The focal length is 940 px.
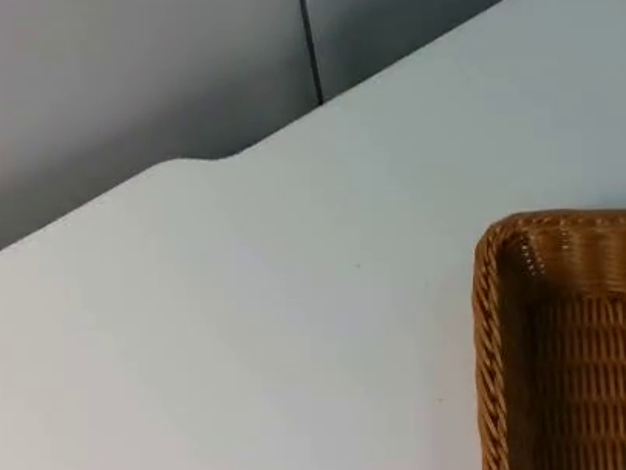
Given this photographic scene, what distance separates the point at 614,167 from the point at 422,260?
0.15 metres

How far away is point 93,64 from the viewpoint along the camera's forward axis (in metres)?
0.65

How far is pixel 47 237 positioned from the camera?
700mm

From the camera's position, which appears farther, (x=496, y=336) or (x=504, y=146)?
(x=504, y=146)

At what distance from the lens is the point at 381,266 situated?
654 millimetres

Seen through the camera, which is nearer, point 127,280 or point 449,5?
point 127,280

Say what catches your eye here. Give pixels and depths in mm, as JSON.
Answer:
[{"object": "basket", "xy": [493, 359], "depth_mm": 547}]

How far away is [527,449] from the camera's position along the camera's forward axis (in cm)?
55.8

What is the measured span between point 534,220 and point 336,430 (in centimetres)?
18.1

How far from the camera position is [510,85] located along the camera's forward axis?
0.72m

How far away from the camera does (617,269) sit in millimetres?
600

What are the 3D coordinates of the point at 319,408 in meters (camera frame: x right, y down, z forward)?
(0.004, 0.111, 0.609)

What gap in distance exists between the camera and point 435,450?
1.920 feet

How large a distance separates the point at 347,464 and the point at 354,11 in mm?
359

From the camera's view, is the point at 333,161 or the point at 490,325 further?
the point at 333,161

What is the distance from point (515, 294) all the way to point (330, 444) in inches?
5.94

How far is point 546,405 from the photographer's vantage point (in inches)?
22.88

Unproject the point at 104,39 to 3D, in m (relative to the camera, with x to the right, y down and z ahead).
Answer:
(-0.139, -0.131, 0.637)
